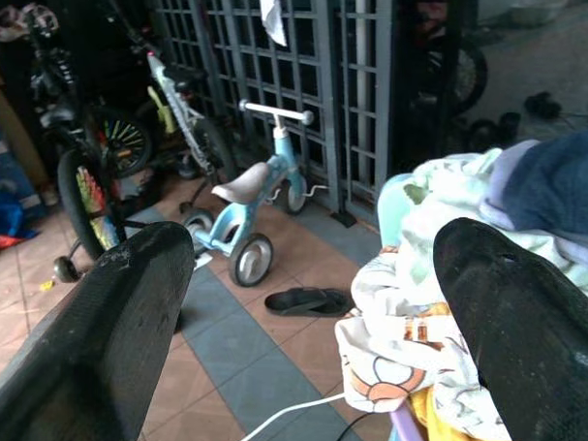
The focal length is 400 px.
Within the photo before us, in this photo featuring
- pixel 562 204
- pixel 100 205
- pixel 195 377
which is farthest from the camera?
pixel 100 205

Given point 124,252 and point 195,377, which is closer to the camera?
point 124,252

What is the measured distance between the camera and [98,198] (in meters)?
1.257

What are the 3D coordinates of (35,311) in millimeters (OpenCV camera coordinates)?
(-815, 287, 1215)

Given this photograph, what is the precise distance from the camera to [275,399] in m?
0.907

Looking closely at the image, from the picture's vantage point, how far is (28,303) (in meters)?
1.246

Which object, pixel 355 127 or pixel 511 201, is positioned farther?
pixel 355 127

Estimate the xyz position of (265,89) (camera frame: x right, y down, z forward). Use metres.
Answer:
(-0.105, -0.482, 1.441)

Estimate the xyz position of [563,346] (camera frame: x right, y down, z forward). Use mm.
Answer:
(42, 20, 61)

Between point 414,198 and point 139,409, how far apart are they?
14.04 inches

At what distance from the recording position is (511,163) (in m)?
0.313

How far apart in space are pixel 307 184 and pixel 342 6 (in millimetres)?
594

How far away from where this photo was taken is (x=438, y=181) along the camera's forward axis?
1.217 feet

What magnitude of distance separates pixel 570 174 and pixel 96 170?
4.407 feet

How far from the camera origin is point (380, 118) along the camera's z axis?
109.3 centimetres

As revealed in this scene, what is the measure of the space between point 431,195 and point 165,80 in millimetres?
1442

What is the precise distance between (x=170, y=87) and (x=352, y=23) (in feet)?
2.569

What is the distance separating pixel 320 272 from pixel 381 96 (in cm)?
53.8

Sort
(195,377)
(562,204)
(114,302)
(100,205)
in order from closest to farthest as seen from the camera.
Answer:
1. (114,302)
2. (562,204)
3. (195,377)
4. (100,205)

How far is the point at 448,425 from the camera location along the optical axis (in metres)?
0.246

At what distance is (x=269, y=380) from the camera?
3.096 feet

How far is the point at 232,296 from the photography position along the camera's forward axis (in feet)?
3.825

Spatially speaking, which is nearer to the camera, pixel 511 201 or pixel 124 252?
pixel 124 252
